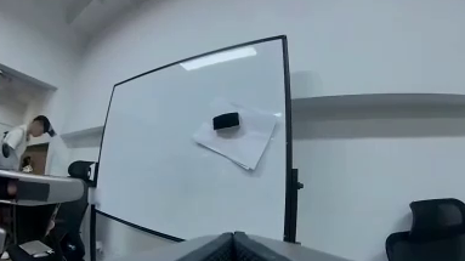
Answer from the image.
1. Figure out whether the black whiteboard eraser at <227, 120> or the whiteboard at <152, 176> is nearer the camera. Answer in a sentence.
It looks like the black whiteboard eraser is nearer.
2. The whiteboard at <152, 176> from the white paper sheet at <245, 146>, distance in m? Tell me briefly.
approx 0.480 meters
